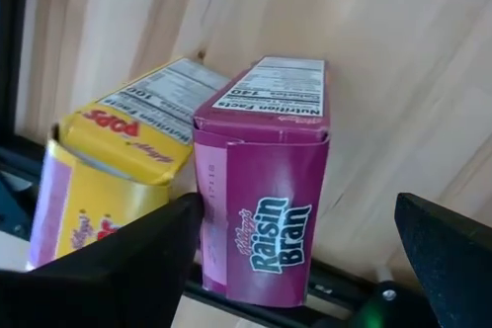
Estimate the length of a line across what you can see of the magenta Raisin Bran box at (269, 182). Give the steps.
Actual size: about 4.2 cm
Opposite edges: (197, 182), (322, 182)
Apparent size = 322 - 197 = 125 px
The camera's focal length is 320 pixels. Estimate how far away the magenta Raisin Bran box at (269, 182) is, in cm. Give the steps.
Distance = focal length * actual size / apparent size = 320 * 4.2 / 125 = 10.8 cm
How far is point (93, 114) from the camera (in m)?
0.105
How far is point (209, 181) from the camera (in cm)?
10.7
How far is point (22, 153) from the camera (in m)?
0.235
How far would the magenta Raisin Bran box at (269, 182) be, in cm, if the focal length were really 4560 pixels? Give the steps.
Distance = focal length * actual size / apparent size = 4560 * 4.2 / 125 = 153.2 cm
